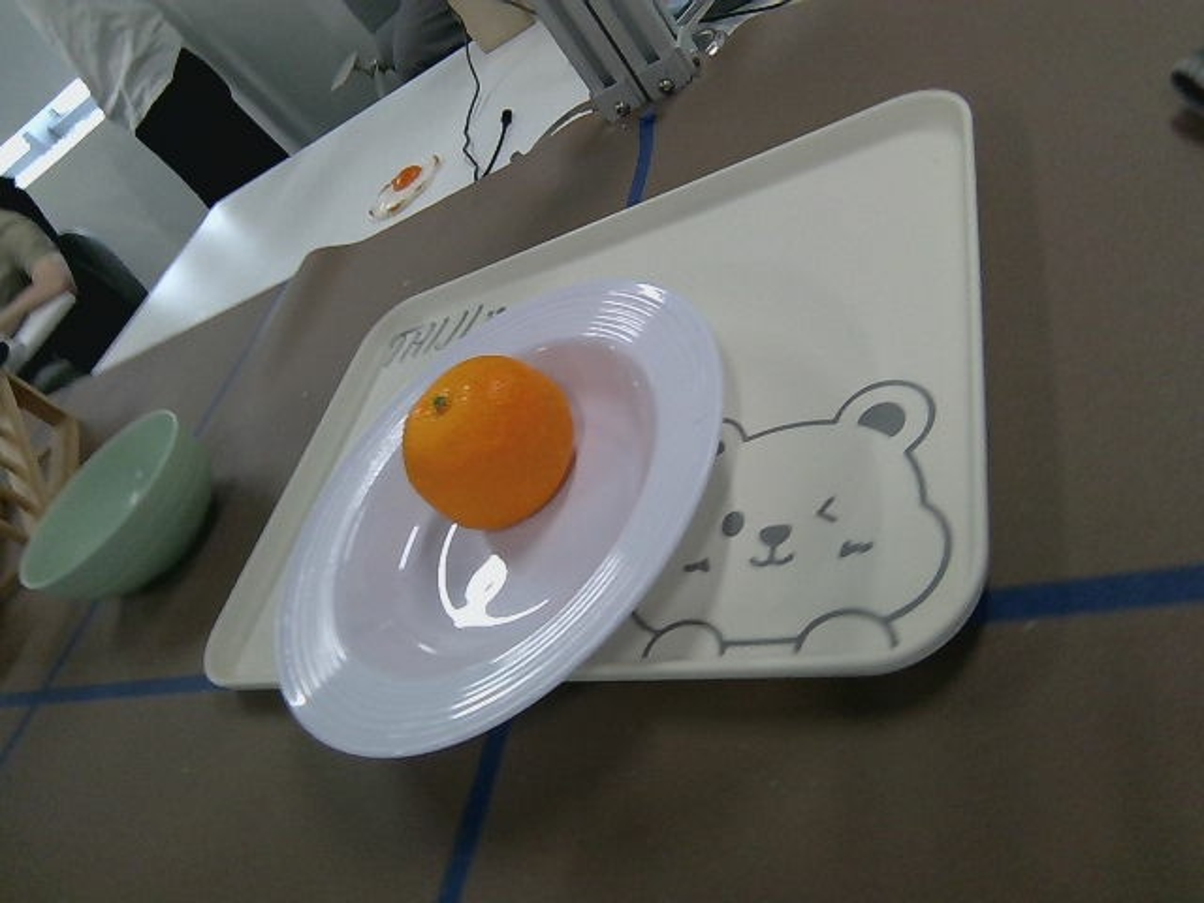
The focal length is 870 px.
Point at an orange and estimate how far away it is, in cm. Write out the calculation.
Location: (486, 441)
Opposite edges: (429, 503), (552, 380)
Size in the image = √((552 - 429)² + (503 - 380)²) = 174 px
Actual size ≈ 7.4 cm
Distance from the camera = focal length · actual size / size in the image = 870 · 7.4 / 174 = 37.0 cm
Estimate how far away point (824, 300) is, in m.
0.356
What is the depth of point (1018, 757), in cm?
21.9
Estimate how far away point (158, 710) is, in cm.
46.6
